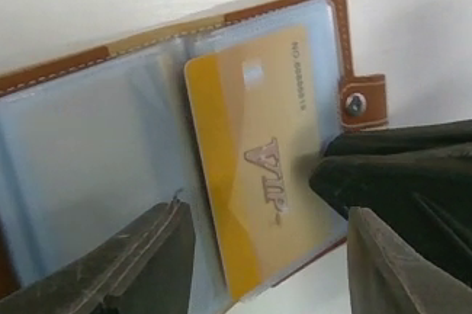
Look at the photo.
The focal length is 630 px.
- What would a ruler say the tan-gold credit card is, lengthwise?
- 86 mm
